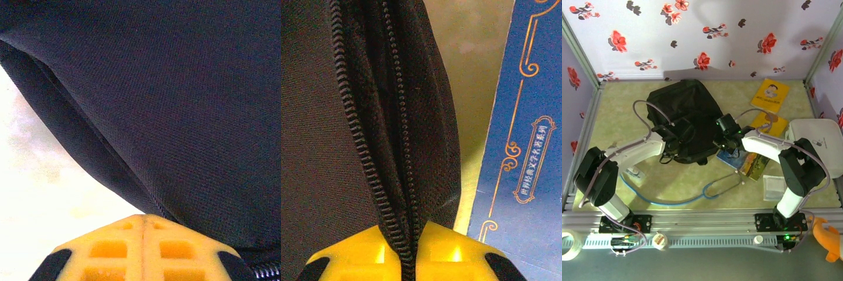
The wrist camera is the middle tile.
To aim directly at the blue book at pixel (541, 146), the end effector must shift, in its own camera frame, up.
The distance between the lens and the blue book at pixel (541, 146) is 9 cm.
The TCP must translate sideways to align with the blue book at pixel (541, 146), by 6 cm right.
